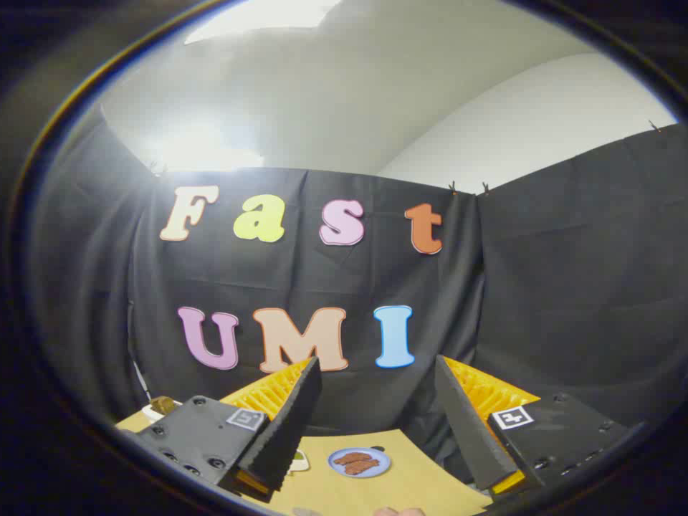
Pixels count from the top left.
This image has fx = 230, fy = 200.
The distance from the camera to pixel (524, 245) is 0.777 m.
The front-to-back separation from pixel (316, 282) back to pixel (350, 188) is 0.174 m.
Along the camera's viewing axis, pixel (366, 315) is 0.913 m out.
Seen from the camera, pixel (400, 275) lies at a depth of 0.985 m.
